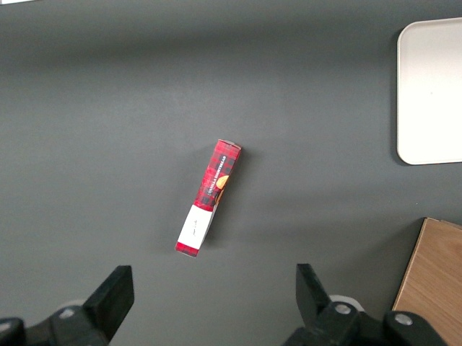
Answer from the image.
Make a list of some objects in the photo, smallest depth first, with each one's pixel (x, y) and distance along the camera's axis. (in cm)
red plaid box: [225, 154], 48.7 cm
brown wooden box: [431, 287], 51.2 cm
white plastic tray: [429, 52], 52.0 cm

